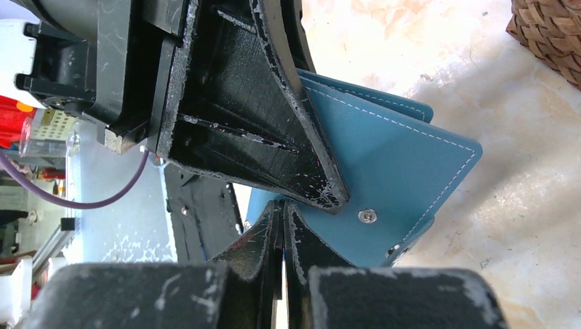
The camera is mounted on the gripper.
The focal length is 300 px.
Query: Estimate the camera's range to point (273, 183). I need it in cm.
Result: Point (273, 183) sits about 13.2 centimeters away.
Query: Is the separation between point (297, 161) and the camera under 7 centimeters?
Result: nope
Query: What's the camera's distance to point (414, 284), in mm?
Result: The camera is 33 millimeters from point (414, 284).
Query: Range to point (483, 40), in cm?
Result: Somewhere near 16.8 centimeters.
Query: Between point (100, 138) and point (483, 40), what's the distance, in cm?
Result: Best guess: 20.0 centimeters.
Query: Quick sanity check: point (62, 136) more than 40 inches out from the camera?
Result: nope
